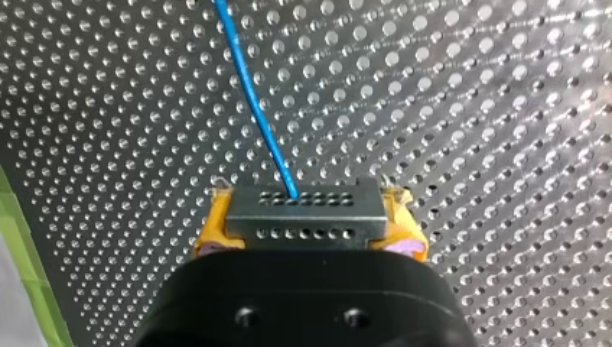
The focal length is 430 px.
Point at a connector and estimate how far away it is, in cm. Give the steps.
Location: (303, 214)
Opposite edges: (223, 221), (384, 213)
Size in the image = √((384 − 223)² + (221 − 213)²) = 161 px
Physical size ≈ 4.1 cm
Distance from the camera = focal length × physical size / size in the image = 430 × 4.1 / 161 = 11.0 cm
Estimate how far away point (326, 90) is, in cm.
32.1
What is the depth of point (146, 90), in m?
0.37
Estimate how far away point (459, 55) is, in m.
0.29
